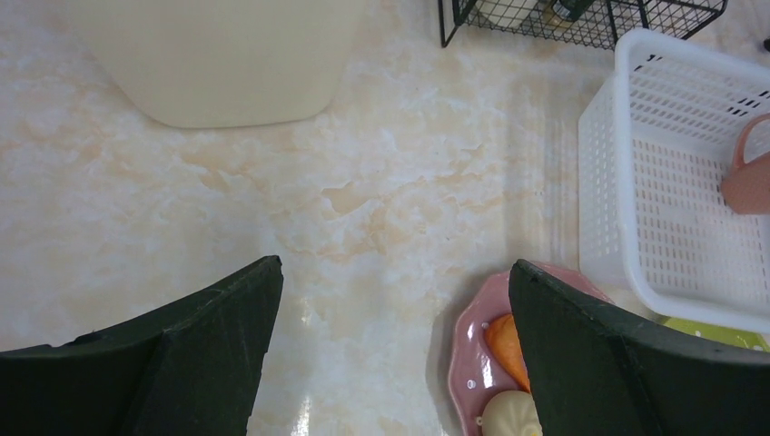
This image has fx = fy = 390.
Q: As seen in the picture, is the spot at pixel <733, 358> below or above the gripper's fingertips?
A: below
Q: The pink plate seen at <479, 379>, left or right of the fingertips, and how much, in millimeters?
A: 78 right
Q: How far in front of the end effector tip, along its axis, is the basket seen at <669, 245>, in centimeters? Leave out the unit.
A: 18.3
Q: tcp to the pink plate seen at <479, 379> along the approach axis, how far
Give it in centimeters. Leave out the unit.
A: 3.3
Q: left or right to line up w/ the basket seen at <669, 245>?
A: right
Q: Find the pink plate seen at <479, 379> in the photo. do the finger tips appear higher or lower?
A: higher
